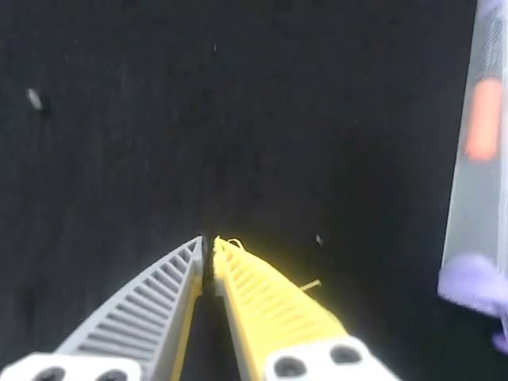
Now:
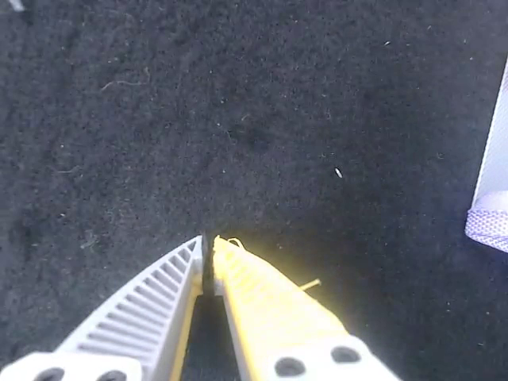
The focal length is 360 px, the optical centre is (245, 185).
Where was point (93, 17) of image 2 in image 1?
[102, 111]
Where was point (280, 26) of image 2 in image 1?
[263, 118]
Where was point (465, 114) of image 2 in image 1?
[428, 190]
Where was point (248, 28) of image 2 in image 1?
[235, 120]
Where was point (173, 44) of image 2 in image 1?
[171, 134]
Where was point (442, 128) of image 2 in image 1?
[408, 203]
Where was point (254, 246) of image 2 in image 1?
hidden
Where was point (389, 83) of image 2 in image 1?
[358, 164]
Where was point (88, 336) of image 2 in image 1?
on the gripper
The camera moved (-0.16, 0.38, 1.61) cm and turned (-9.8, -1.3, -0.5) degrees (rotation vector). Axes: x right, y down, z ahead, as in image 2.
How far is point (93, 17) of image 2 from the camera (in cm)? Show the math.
In image 1: (102, 111)
Lens distortion: small
With the camera's turn undone = (102, 111) rotated by (9.8, 1.3, 0.5) degrees = (105, 44)
Shift in y = 44 - 17 = 27 px
Pixels from centre = 44 - 185 = -141 px
Depth = (focal length * move down - pixels from centre * move ahead) / shift = (360 * 0.38 - (-141) * 1.61) / 27 = (136.8 - (-227.01)) / 27 = 363.81 / 27 = 13.5 cm
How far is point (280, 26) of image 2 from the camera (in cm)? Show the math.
In image 1: (263, 118)
Lens distortion: small
With the camera's turn undone = (263, 118) rotated by (9.8, 1.3, 0.5) degrees = (273, 52)
Shift in y = 52 - 26 = 26 px
Pixels from centre = 52 - 185 = -133 px
Depth = (focal length * move down - pixels from centre * move ahead) / shift = (360 * 0.38 - (-133) * 1.61) / 26 = (136.8 - (-214.13)) / 26 = 350.93 / 26 = 13.5 cm
